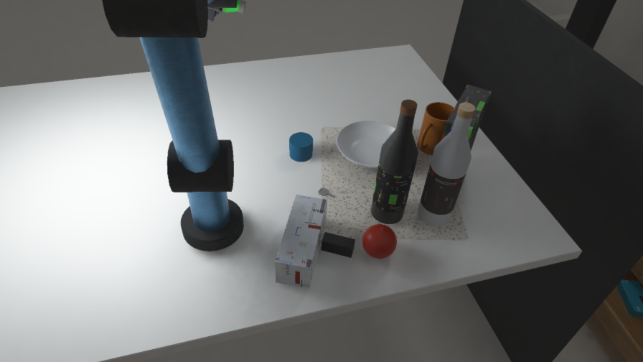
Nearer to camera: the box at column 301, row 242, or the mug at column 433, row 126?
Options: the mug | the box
the box
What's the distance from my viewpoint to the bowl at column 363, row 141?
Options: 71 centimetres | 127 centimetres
127 centimetres
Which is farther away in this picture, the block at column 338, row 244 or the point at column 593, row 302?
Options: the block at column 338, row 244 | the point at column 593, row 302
the point at column 593, row 302
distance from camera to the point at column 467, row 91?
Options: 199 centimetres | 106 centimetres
106 centimetres
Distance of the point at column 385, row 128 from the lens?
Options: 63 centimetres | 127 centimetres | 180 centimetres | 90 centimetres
127 centimetres
